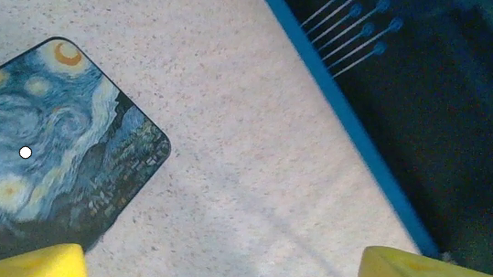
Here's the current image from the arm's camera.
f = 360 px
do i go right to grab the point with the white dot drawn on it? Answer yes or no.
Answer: No
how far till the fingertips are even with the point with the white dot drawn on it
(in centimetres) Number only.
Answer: 12.9
